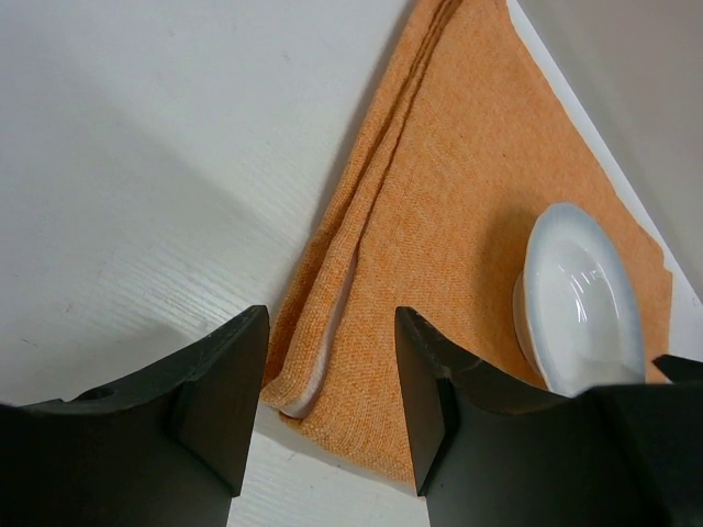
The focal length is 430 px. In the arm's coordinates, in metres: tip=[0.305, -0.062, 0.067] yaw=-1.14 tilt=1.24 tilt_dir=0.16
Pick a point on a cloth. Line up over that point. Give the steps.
Cloth: pixel (469, 147)
Going straight down, the gripper lands at: (257, 332)
Gap right in the image: about 0.153 m
Gap up in the image: about 0.143 m
Image right, in the arm's axes = (cos(yaw), sin(yaw)) = (cos(-1.14), sin(-1.14)) = (0.418, -0.909)
Image up, in the arm's axes = (-sin(yaw), cos(yaw)) = (0.909, 0.418)
Move = gap right * image right + gap up * image up = 0.153 * (0.418, -0.909) + 0.143 * (0.909, 0.418) = (0.194, -0.079) m
Target = tip + move = (0.305, -0.062) + (0.194, -0.079) = (0.499, -0.141) m
Distance to move = sqrt(0.194^2 + (-0.079)^2) = 0.209 m
Lined up before moving (within 0.02 m)? 0.209 >= 0.02, so no
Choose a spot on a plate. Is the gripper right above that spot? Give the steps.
Plate: pixel (575, 304)
Going straight down, the gripper lands at: (257, 332)
Gap right in the image: about 0.284 m
Gap up in the image: about 0.041 m
Image right, in the arm's axes = (cos(yaw), sin(yaw)) = (cos(-1.14), sin(-1.14)) = (0.418, -0.909)
Image up, in the arm's axes = (-sin(yaw), cos(yaw)) = (0.909, 0.418)
Move = gap right * image right + gap up * image up = 0.284 * (0.418, -0.909) + 0.041 * (0.909, 0.418) = (0.156, -0.241) m
Target = tip + move = (0.305, -0.062) + (0.156, -0.241) = (0.461, -0.303) m
Distance to move = sqrt(0.156^2 + (-0.241)^2) = 0.287 m
Lined up (within 0.02 m)? 0.287 >= 0.02, so no
